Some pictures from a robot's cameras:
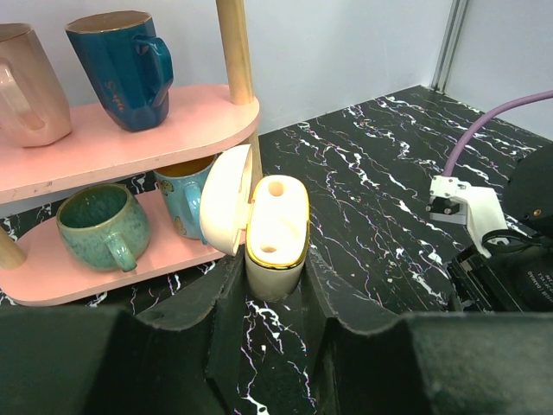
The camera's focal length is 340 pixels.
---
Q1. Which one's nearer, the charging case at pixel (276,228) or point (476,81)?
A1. The charging case at pixel (276,228) is closer to the camera.

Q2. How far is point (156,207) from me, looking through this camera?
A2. Approximately 54.4 cm.

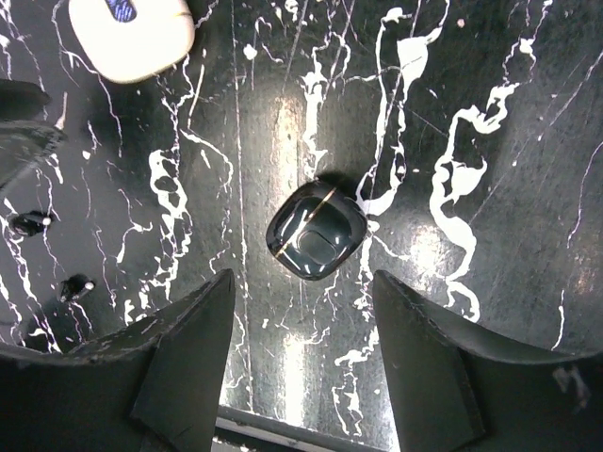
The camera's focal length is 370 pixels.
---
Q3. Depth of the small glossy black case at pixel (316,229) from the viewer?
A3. About 18.5 cm.

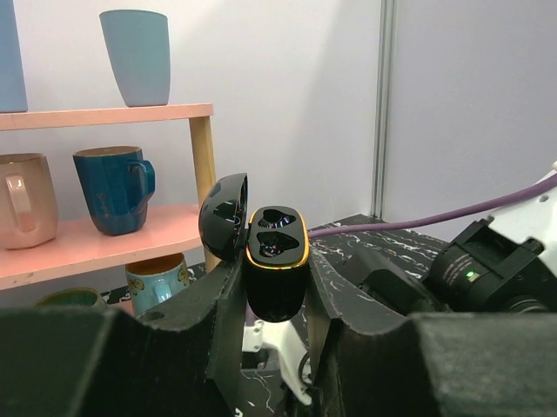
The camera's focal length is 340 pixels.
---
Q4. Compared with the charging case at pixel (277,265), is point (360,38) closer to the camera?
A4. no

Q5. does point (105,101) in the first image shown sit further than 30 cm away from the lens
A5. yes

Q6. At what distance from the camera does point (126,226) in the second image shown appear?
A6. Maybe 25.5 cm.

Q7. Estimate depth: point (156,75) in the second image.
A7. 20.7 cm.

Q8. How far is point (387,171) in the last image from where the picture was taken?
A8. About 105.2 cm from the camera.

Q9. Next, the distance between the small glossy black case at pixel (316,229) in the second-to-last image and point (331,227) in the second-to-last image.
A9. approx 0.8 cm

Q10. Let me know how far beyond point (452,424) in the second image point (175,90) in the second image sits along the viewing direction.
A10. Just about 13.9 cm.

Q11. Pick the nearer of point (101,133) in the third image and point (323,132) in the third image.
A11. Point (101,133) in the third image, I think.

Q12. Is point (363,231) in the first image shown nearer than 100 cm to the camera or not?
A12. yes

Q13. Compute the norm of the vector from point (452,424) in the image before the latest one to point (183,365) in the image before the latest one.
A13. Estimated: 6.0 cm.

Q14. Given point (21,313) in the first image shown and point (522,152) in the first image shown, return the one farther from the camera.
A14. Point (522,152) in the first image shown is further away.

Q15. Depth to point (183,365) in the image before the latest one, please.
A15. Its depth is about 8.8 cm.

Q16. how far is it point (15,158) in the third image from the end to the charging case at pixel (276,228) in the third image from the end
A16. About 38.0 cm, straight-line.

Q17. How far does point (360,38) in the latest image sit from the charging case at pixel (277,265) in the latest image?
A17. Roughly 95.4 cm.

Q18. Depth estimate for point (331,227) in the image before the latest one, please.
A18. Point (331,227) in the image before the latest one sits about 18.4 cm away.

